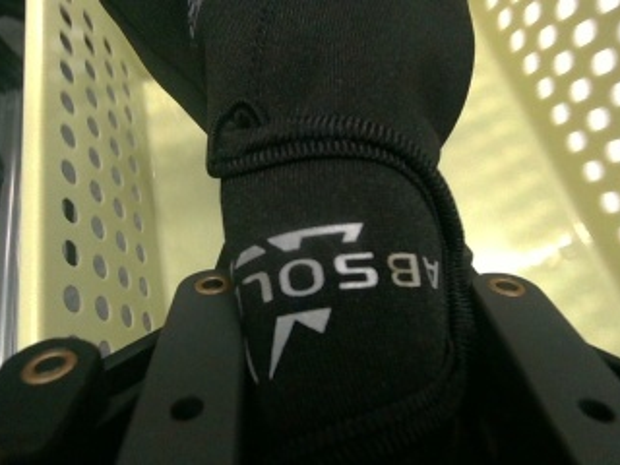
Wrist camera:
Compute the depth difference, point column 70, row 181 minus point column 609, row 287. Depth difference is -3.4 centimeters.
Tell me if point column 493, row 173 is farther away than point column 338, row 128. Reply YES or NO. YES
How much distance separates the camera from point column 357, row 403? It's 6.1 centimeters away.
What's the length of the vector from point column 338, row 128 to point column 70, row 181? roughly 11.0 centimeters
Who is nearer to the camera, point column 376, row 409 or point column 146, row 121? Point column 376, row 409, I think.
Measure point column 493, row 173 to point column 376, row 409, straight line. Around 16.5 centimeters.
